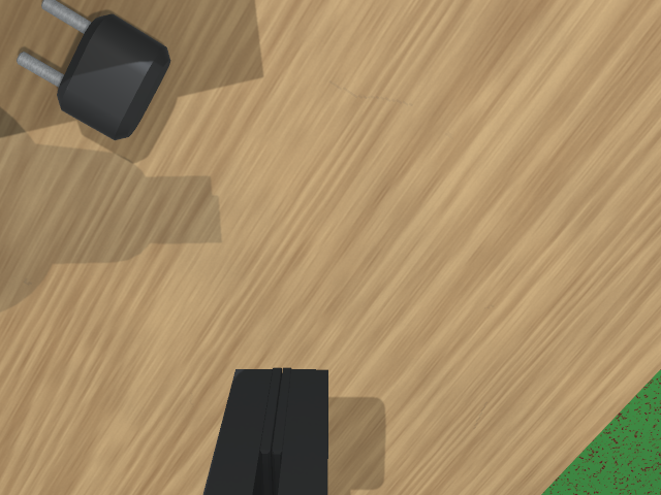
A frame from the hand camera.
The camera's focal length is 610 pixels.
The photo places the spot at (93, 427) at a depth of 0.26 meters.
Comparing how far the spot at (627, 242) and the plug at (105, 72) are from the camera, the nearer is the plug at (105, 72).
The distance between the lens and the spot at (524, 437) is 0.27 meters.
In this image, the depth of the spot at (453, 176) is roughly 0.23 meters.
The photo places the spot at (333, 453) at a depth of 0.27 meters.
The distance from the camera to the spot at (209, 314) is 0.24 meters.
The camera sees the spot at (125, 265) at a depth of 0.23 meters.
